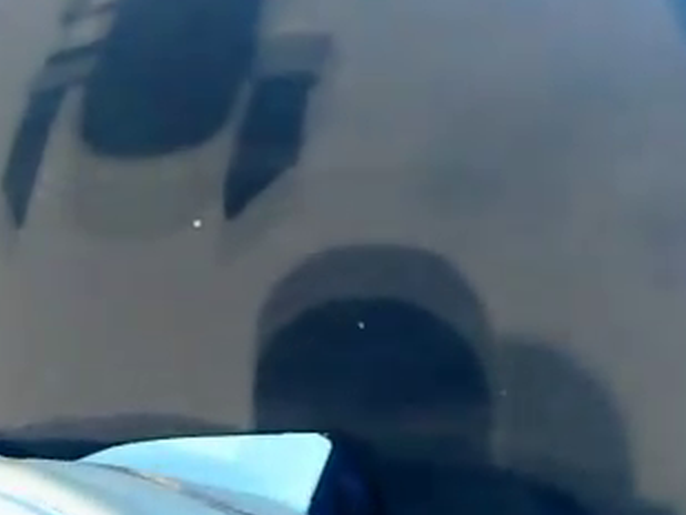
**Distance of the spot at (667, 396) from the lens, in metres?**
0.131 m

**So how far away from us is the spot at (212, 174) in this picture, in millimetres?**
156 mm

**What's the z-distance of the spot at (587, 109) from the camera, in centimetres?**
16.6 cm

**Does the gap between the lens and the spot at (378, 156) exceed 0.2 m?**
Nope

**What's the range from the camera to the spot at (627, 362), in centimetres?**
13.5 cm

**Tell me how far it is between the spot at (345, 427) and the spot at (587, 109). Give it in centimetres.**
15.3 cm

